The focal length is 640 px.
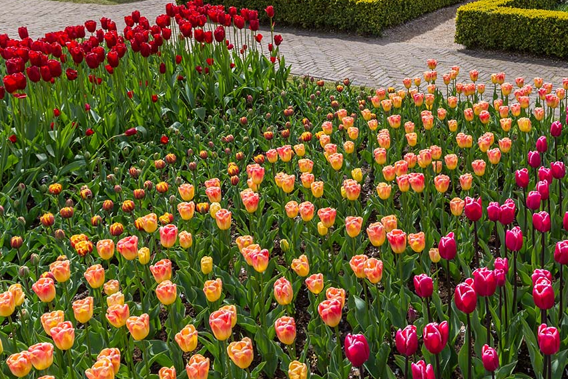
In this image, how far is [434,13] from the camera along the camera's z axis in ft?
39.3

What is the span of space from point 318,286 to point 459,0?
39.4 feet

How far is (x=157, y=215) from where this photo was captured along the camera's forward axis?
360cm

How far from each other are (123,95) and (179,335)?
364 cm

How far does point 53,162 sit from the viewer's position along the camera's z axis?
4.87m

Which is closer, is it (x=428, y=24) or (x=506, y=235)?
(x=506, y=235)

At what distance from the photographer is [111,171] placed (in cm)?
503

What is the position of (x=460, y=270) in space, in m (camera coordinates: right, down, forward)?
(0.85, 0.38, 3.06)

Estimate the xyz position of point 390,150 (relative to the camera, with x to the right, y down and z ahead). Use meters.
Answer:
(0.73, -0.27, 4.29)

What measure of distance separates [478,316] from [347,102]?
342 cm

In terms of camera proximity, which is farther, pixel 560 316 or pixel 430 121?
pixel 430 121

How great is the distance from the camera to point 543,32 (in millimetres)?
8200

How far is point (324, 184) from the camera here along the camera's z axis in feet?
12.4

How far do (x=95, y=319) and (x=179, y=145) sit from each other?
238 cm

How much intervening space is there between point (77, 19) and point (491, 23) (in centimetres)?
744

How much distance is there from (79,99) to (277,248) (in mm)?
2424

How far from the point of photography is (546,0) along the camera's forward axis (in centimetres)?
1030

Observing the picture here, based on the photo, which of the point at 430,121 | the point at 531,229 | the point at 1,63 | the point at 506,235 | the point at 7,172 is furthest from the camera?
the point at 1,63

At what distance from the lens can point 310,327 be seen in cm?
282

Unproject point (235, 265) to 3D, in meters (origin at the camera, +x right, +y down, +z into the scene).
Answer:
(-0.21, 0.36, 3.35)

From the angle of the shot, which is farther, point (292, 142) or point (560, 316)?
point (292, 142)

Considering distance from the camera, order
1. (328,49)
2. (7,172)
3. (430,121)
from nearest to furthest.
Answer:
(430,121) → (7,172) → (328,49)

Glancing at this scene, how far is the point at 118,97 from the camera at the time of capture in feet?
17.8
